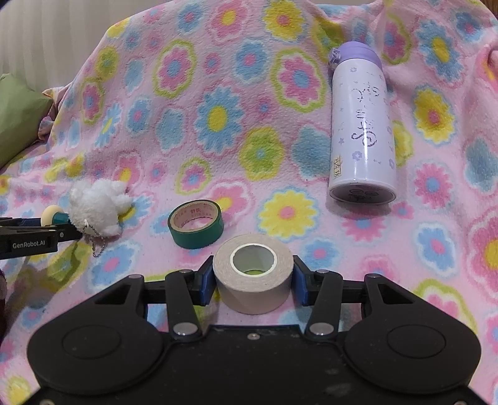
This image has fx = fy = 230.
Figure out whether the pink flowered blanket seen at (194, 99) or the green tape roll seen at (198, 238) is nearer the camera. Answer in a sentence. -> Comparing the green tape roll seen at (198, 238) and the pink flowered blanket, the smaller distance from the camera belongs to the green tape roll.
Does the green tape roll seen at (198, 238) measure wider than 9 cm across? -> nope
